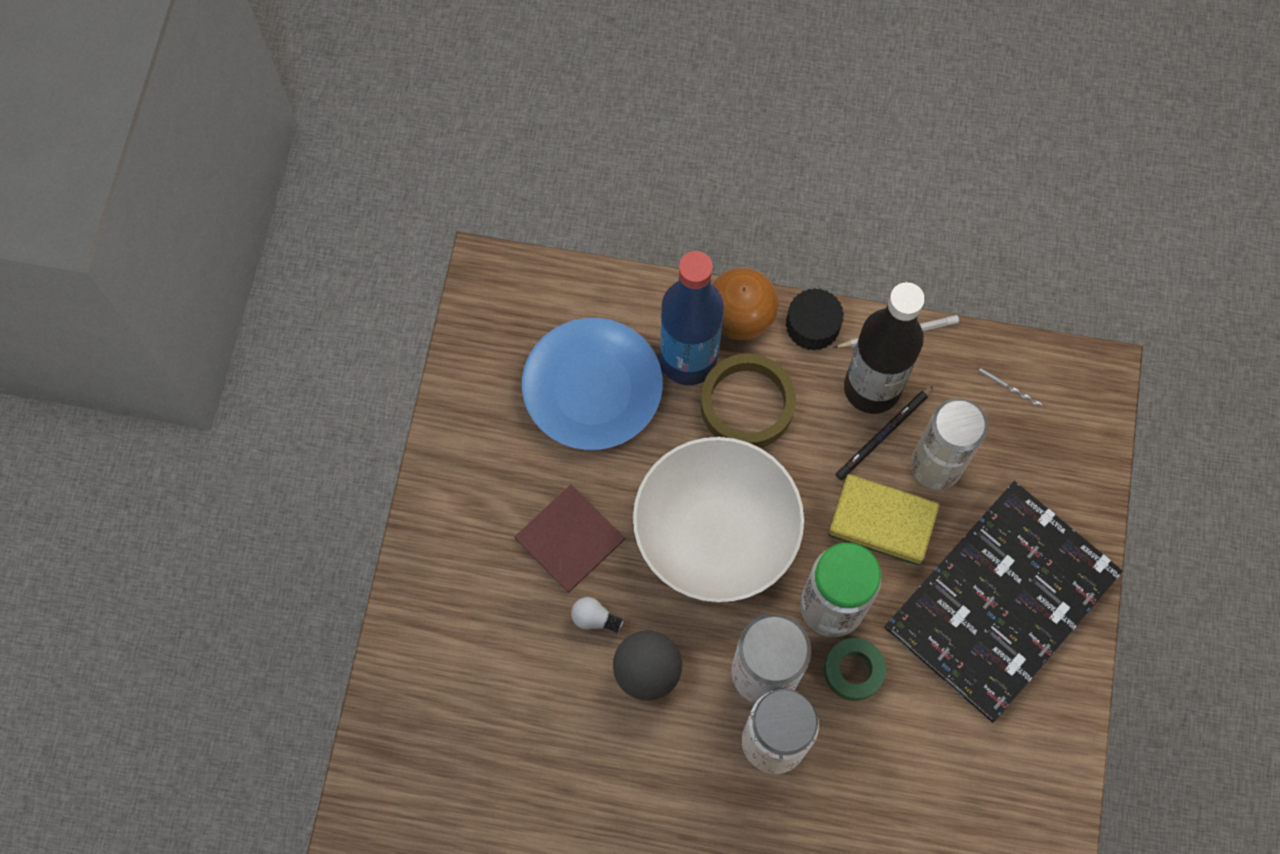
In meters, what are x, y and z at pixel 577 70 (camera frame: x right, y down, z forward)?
(-0.107, -0.611, 2.772)

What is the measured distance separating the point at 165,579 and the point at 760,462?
4.063ft

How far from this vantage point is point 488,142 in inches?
107.37

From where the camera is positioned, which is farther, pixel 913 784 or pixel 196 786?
pixel 196 786

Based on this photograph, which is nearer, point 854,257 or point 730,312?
point 730,312

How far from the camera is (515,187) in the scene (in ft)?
8.858

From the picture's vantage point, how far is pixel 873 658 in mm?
1564

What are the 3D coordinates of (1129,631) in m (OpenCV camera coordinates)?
(0.744, 0.311, 2.458)

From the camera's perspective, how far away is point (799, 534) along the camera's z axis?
1567 mm

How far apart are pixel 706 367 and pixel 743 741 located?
1.231 ft

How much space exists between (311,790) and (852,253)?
1.202m

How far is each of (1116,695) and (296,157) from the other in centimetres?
157.7

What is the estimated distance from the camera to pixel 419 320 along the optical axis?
2.623 m

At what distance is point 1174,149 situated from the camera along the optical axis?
107.18 inches

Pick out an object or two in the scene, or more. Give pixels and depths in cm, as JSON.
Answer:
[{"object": "ball", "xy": [647, 665], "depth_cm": 151.4}, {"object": "plate", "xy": [592, 383], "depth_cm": 167.1}]

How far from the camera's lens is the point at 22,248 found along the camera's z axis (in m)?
1.995

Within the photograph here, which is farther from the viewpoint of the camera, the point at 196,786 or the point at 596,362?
the point at 196,786

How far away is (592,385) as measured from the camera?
5.480 feet
